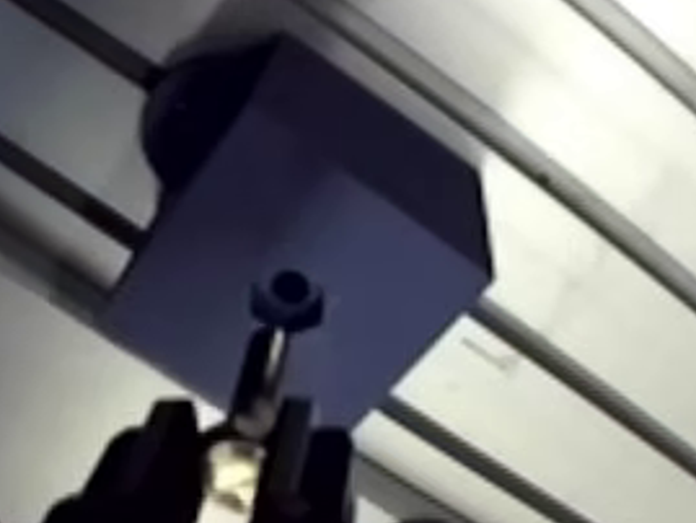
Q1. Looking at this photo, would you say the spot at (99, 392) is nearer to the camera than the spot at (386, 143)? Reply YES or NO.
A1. NO

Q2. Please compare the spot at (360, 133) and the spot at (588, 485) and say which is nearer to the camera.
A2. the spot at (360, 133)

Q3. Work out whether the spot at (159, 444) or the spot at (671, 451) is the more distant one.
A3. the spot at (671, 451)

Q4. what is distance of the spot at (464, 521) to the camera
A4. 368 millimeters

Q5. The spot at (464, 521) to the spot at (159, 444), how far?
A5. 238 millimeters

